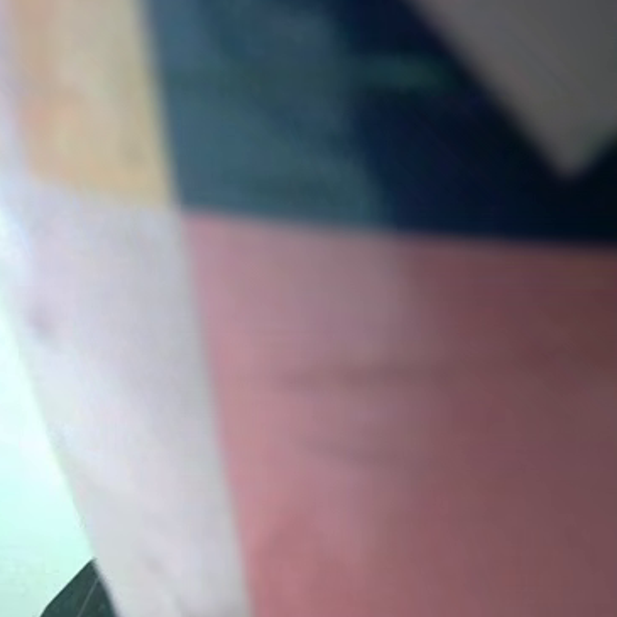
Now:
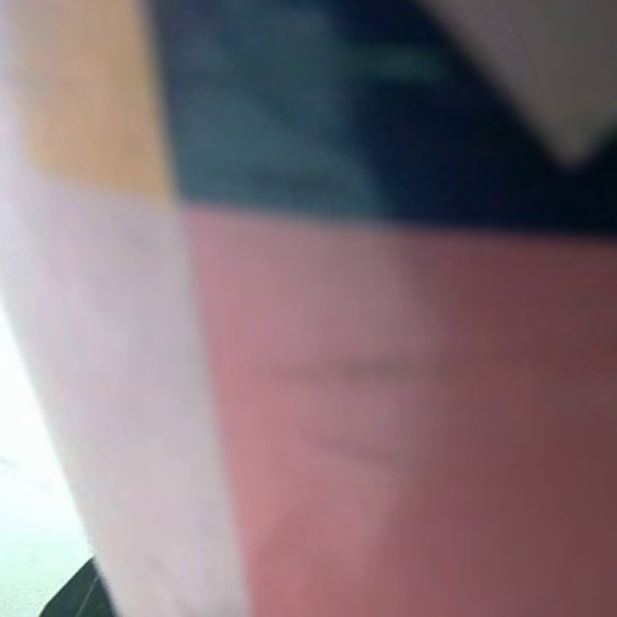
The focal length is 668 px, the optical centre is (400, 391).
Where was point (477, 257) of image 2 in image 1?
moved
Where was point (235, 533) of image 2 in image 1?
moved
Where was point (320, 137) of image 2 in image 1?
moved
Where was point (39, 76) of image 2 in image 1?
moved
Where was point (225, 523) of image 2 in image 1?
moved
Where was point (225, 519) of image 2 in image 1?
moved
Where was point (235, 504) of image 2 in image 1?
moved
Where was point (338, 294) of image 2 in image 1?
moved
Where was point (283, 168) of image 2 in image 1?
moved
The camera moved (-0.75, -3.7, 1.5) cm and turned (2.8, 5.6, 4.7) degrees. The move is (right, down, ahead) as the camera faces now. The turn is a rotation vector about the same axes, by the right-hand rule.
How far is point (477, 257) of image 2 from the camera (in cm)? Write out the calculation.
Same point in image 1: it moved, so can't triangulate
Depth ≈ 5.2 cm
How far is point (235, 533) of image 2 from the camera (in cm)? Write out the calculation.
Same point in image 1: it moved, so can't triangulate
Depth ≈ 6.1 cm
